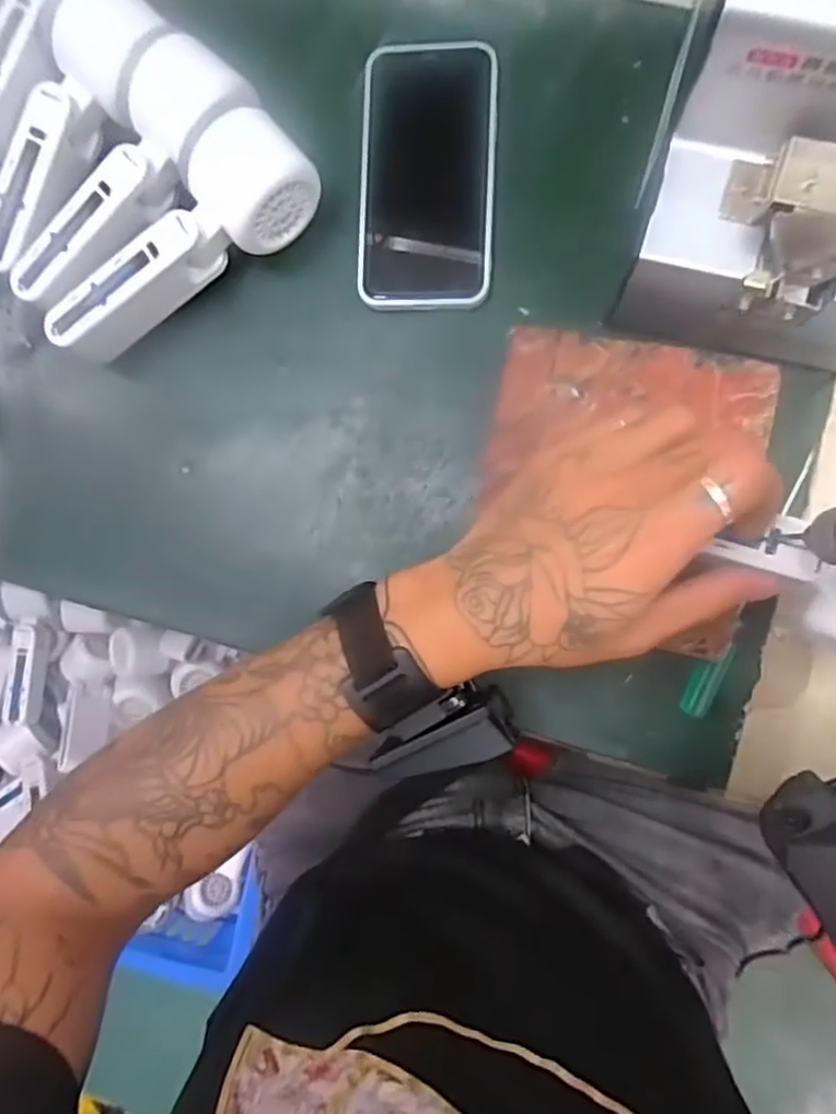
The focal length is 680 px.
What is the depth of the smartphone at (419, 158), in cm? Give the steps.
Edges: (434, 43), (424, 310)
Physical size across the view ≈ 15.0 cm
Size in the image = sqrt((434 - 424)^2 + (310 - 43)^2) = 267 px
Distance = focal length * physical size / size in the image = 680 * 15.0 / 267 = 38.2 cm
